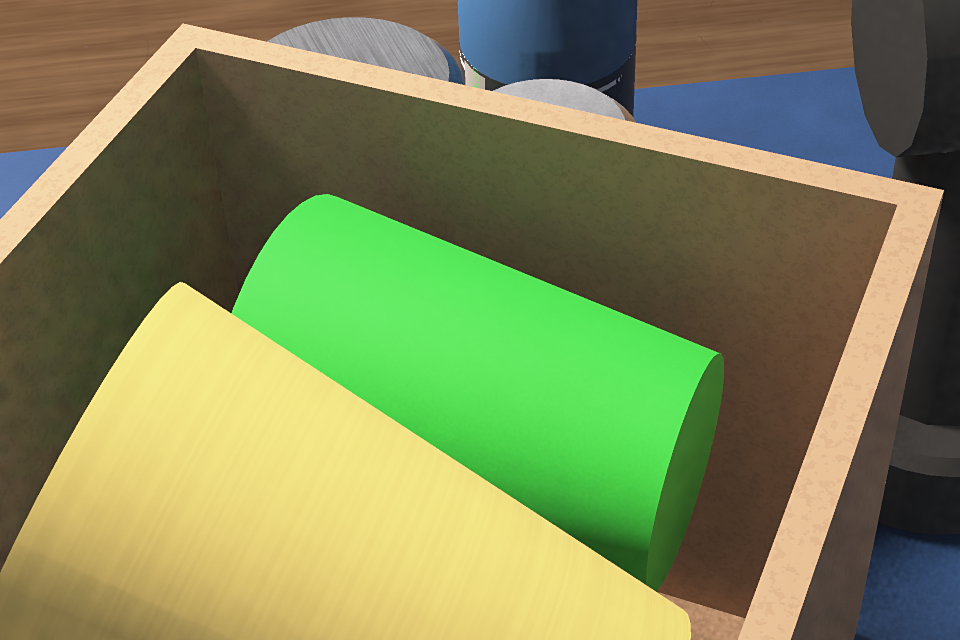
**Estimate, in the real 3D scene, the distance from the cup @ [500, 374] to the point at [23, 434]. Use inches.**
4.8 inches

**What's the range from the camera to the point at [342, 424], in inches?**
11.9 inches

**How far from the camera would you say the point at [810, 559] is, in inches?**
12.5 inches

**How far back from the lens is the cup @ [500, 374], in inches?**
14.7 inches

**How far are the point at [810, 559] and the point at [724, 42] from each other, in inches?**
31.3 inches

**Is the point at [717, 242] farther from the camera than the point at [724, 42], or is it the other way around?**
the point at [724, 42]

